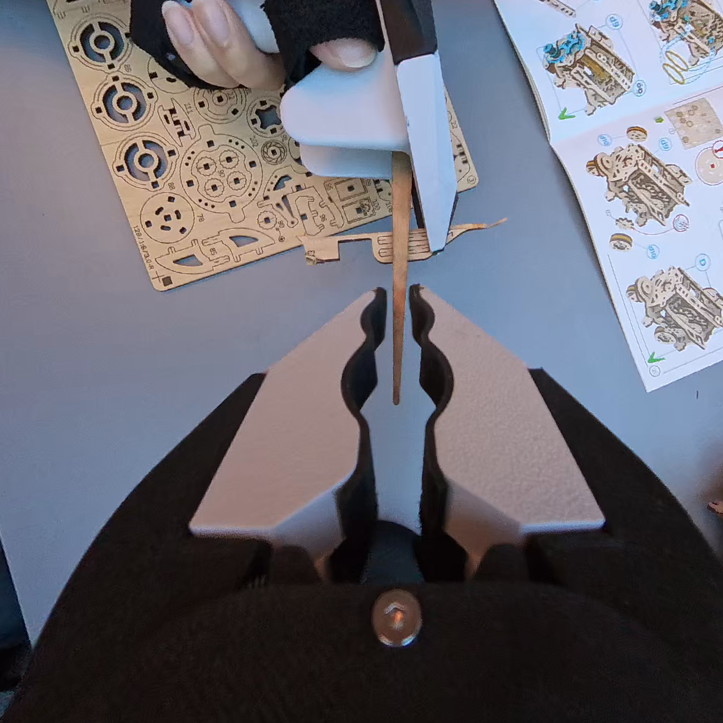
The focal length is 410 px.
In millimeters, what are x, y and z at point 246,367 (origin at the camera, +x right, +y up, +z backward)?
(-58, -2, -226)

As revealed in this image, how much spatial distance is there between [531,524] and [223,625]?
44mm

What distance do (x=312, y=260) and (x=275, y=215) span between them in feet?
0.12

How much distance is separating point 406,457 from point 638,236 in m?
0.18

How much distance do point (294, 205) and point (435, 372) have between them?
0.15m

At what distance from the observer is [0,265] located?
224mm

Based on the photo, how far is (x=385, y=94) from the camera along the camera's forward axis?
14.3 centimetres

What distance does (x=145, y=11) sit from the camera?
162 millimetres

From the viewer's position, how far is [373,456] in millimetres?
227

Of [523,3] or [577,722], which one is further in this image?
[523,3]

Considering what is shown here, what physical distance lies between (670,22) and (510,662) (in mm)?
324

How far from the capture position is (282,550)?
65 mm

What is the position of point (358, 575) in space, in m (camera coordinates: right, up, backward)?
(0.000, -0.102, -0.211)

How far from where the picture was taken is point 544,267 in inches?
8.72

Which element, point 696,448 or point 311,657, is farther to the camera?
point 696,448

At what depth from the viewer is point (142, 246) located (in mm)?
222

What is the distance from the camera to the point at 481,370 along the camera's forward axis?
0.09 meters

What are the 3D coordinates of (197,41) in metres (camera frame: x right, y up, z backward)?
(-0.064, 0.127, -0.161)

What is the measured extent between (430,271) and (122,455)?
18.5 cm

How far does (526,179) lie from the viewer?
0.721 feet

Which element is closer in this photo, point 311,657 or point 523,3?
point 311,657
